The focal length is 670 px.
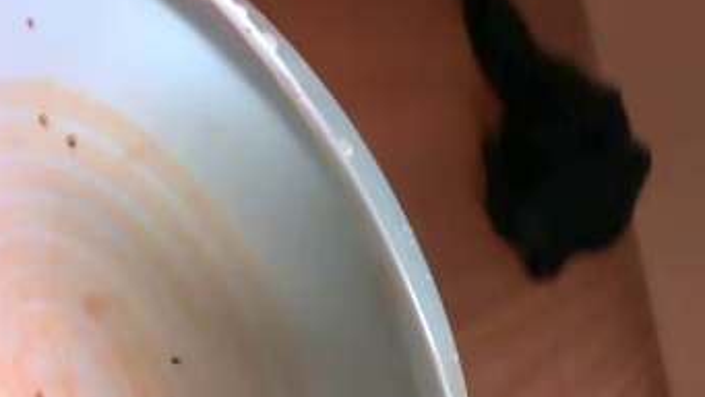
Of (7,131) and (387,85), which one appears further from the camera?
(387,85)

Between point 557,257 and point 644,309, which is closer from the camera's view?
point 557,257

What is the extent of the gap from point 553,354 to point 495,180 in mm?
142

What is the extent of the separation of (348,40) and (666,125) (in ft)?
1.16

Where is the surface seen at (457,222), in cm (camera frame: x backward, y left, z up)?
(-44.2, -7.1, -1.6)

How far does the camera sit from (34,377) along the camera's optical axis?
5.57 inches

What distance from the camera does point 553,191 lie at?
47.4 centimetres

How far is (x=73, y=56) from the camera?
126 millimetres

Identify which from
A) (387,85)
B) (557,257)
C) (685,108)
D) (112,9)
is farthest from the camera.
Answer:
(685,108)

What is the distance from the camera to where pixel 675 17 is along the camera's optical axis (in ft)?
1.90

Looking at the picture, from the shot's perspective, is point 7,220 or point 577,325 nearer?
point 7,220

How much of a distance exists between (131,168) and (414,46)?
0.34m

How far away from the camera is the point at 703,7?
56.0 centimetres

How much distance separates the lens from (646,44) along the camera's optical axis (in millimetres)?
600

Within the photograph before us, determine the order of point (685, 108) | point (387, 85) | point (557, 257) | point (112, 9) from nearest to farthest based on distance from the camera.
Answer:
point (112, 9)
point (387, 85)
point (557, 257)
point (685, 108)

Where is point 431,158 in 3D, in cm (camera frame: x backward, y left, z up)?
(-43.6, -5.2, 2.6)

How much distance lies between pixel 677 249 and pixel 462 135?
0.957 ft

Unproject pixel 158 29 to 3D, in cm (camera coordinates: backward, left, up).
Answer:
(-12.1, 3.1, 2.8)

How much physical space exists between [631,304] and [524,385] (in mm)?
203

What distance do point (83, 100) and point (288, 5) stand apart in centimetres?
26.6

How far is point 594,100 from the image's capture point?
1.600 feet

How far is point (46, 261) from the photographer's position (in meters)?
0.14

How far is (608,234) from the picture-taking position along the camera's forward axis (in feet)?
1.65
